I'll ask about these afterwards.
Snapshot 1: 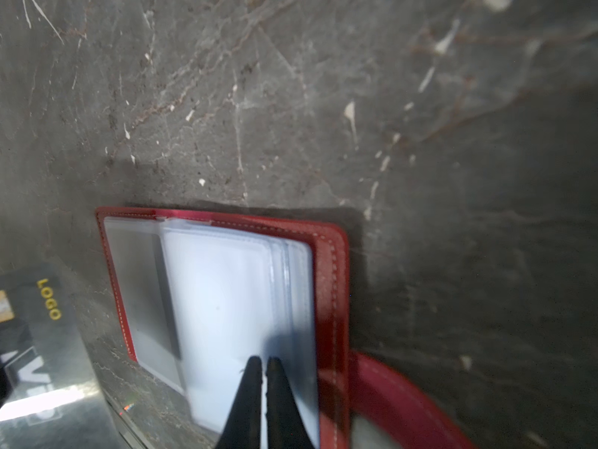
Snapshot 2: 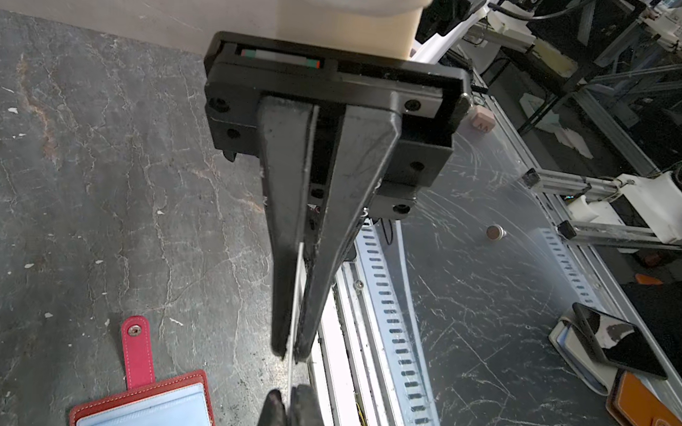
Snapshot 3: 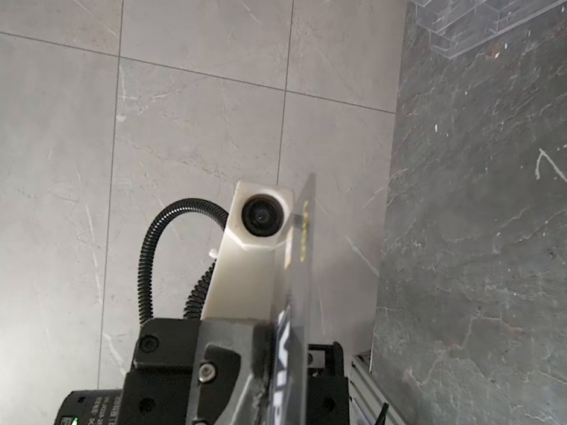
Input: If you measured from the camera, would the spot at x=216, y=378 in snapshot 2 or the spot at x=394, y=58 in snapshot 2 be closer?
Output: The spot at x=394, y=58 in snapshot 2.
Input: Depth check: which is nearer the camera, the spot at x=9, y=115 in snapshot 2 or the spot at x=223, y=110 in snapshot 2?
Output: The spot at x=223, y=110 in snapshot 2.
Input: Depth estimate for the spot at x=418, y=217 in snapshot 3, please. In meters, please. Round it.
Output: 0.55 m.
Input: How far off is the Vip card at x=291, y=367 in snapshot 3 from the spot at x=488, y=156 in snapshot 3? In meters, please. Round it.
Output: 0.37 m.
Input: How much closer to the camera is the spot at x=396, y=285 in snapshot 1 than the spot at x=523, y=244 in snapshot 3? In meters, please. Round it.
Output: 0.25 m.
